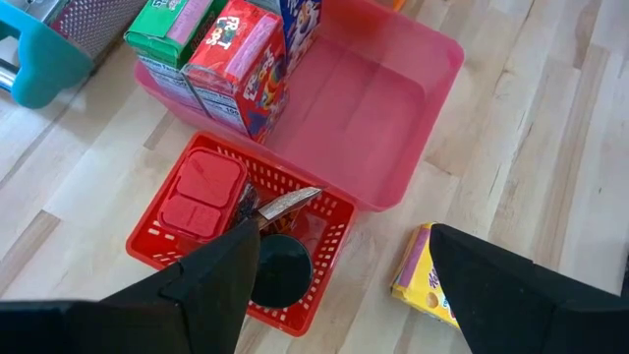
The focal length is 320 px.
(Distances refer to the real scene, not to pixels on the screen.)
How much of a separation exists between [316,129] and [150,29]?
175mm

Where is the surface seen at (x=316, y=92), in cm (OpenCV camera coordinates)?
(0.0, -9.6, 35.0)

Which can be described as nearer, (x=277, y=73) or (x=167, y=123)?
(x=277, y=73)

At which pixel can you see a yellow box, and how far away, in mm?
[422,280], 264 mm

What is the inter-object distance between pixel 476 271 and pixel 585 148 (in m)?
0.384

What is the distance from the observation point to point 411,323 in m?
0.293

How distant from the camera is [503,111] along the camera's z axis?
361mm

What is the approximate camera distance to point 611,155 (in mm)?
356

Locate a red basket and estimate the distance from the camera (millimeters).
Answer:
[339, 210], 277 millimeters

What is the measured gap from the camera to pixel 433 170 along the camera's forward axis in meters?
0.335

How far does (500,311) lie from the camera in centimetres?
7.3

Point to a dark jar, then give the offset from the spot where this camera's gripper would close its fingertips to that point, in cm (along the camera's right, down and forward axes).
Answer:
(280,270), offset (-3.2, 3.5, 7.9)

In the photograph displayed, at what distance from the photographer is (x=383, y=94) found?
0.356 m

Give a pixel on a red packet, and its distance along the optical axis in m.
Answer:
[201, 192], 0.226 m

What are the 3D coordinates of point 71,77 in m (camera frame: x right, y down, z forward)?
(-0.239, -0.100, 0.307)

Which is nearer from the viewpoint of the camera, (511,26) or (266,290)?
(266,290)

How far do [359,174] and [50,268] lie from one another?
11.75 inches

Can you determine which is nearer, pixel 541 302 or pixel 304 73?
pixel 541 302

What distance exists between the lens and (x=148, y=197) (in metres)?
0.306

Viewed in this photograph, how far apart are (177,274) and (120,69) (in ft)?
1.168

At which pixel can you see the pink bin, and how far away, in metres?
(432, 79), 0.343 metres

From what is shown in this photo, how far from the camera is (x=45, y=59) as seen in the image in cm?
27.5
